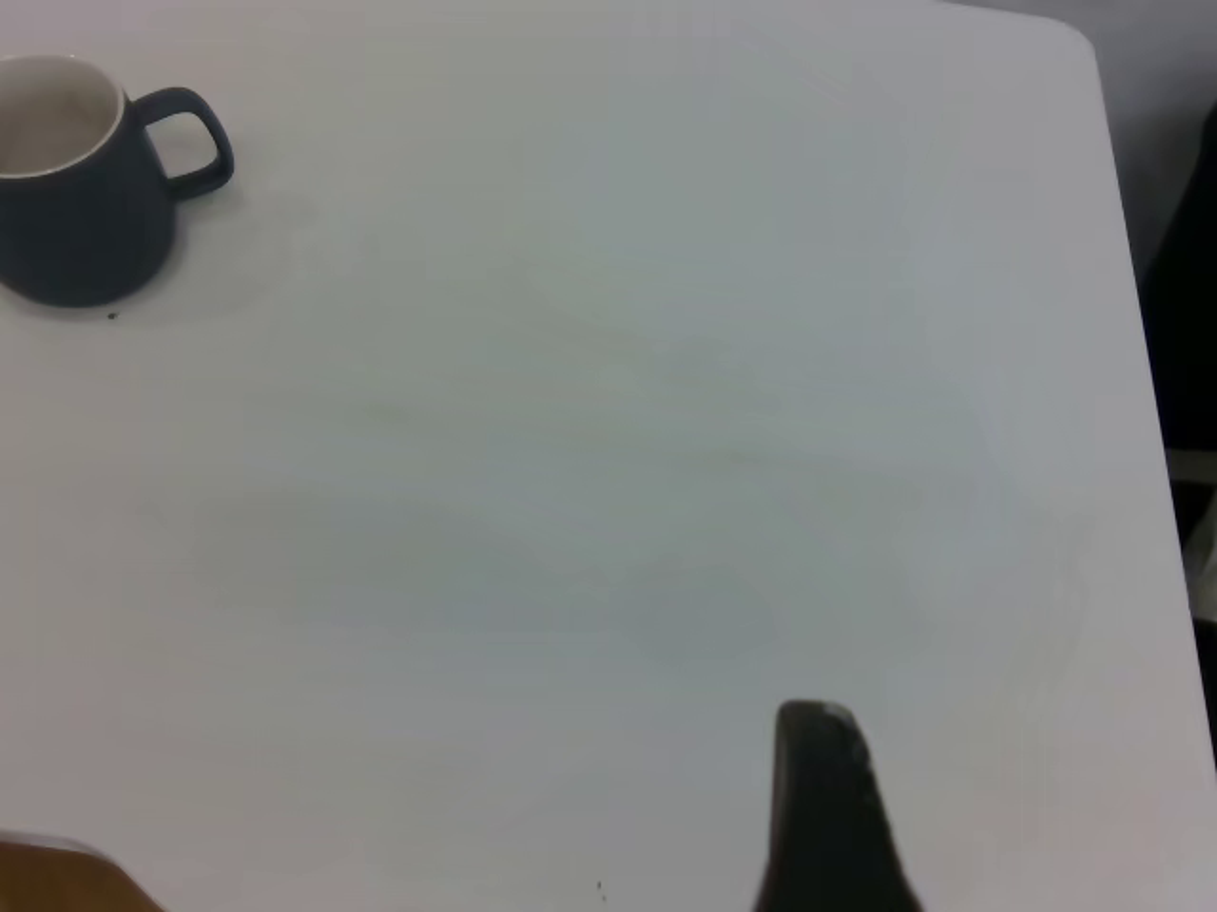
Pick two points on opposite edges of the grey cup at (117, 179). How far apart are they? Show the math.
Actual size ≈ 10.2 cm
Edges: (117, 84), (117, 301)
Apparent size = 301 - 84 = 217 px
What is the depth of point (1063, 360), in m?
0.590
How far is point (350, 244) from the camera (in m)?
0.589
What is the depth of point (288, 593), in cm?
49.4
